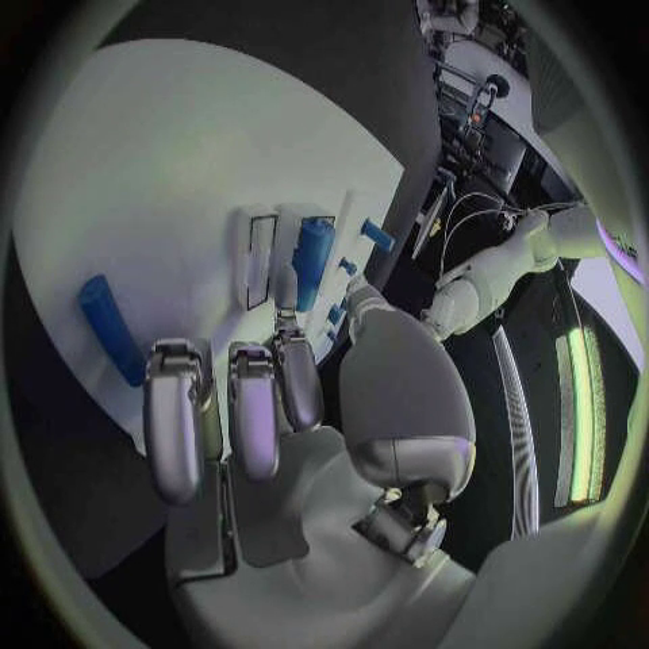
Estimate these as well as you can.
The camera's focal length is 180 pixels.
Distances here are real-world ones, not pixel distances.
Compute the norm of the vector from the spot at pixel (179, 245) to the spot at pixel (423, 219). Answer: Roughly 163.6 centimetres
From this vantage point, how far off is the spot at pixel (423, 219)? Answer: Roughly 125.0 centimetres
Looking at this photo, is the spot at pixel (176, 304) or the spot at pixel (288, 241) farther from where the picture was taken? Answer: The spot at pixel (288, 241)
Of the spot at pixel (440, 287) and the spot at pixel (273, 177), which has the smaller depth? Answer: The spot at pixel (273, 177)
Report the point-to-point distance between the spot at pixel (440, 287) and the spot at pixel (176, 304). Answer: Roughly 43.3 centimetres
